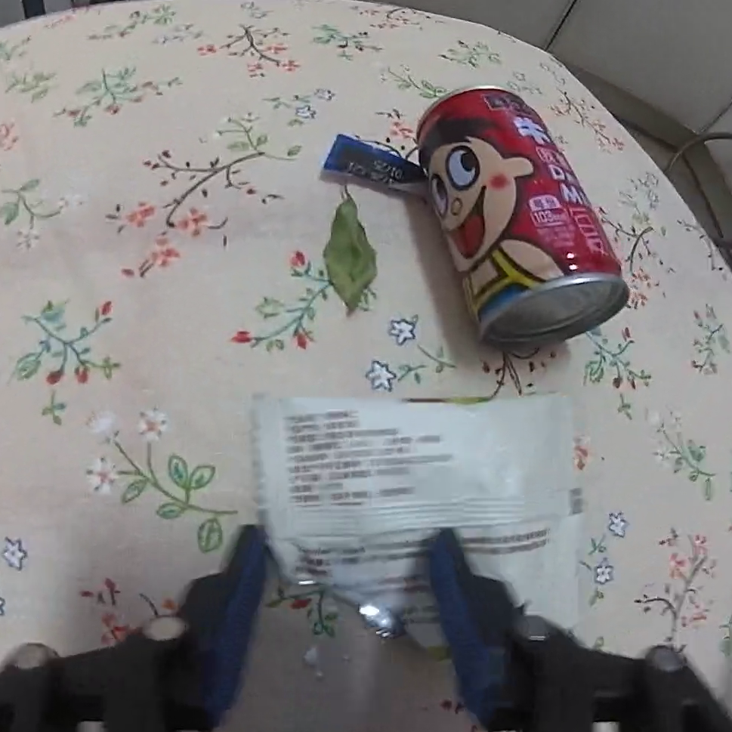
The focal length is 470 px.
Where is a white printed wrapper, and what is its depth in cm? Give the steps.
Pixel: (356, 480)
Edge pixels: (417, 402), (419, 643)
Size in the image = √((419 − 417)² + (643 − 402)²) = 241 px
True size ≈ 7.3 cm
Distance = focal length × true size / size in the image = 470 × 7.3 / 241 = 14.2 cm
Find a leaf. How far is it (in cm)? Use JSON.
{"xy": [348, 251], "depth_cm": 15.1}
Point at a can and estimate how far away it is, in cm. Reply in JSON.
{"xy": [532, 254], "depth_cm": 11.3}
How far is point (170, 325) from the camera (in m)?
0.135
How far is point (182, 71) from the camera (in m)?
0.161
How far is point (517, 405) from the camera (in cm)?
14.8
